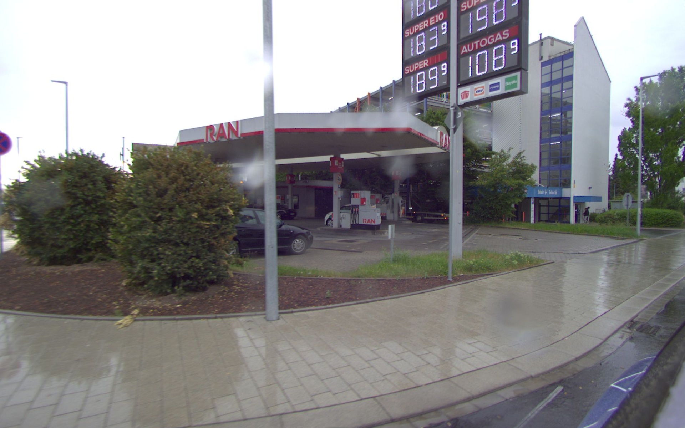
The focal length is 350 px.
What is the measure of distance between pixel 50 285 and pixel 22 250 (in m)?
2.63

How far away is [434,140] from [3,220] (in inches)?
674

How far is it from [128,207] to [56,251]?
3.14 metres

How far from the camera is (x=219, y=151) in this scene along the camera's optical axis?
22176mm

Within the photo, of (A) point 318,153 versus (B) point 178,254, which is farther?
(A) point 318,153

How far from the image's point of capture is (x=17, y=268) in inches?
290

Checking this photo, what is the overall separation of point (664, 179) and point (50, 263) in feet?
162

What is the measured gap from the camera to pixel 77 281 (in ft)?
20.8

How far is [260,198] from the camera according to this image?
41.0 m

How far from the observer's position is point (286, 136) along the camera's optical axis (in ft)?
56.6

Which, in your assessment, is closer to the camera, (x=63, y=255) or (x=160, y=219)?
(x=160, y=219)

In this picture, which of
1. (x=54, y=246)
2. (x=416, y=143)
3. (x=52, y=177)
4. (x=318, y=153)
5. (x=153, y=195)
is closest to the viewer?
(x=153, y=195)

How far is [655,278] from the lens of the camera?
7602mm

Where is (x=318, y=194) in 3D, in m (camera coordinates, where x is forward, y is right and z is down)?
(38.44, -2.08, -1.58)

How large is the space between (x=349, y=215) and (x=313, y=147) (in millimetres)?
4626

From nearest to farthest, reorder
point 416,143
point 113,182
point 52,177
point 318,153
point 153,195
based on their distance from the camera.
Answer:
point 153,195, point 113,182, point 52,177, point 416,143, point 318,153

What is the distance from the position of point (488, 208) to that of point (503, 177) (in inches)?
115

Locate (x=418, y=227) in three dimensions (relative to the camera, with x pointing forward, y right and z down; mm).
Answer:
(21898, 4988, 1055)

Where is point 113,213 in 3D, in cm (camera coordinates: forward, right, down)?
(562, -357, 5)

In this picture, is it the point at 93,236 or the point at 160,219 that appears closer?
the point at 160,219

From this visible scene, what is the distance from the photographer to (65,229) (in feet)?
24.6

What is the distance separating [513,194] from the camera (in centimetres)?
2416

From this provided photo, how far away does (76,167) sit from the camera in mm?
7574
